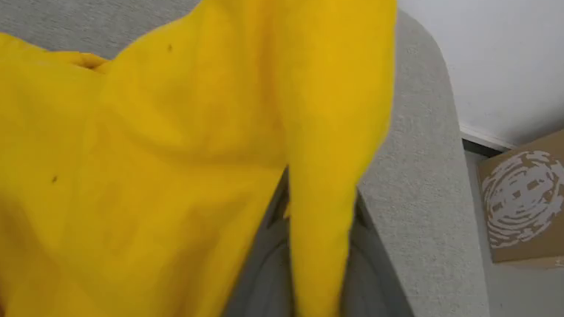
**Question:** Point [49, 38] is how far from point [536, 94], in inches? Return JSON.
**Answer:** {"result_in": 30.9}

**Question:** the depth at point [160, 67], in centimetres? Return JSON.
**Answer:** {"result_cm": 12.3}

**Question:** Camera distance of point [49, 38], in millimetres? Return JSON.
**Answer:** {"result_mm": 221}

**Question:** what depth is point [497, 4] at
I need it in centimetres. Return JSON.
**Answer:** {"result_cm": 49.3}

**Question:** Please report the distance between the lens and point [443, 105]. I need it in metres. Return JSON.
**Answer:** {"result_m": 0.367}

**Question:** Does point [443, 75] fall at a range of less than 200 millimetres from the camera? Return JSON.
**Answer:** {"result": false}

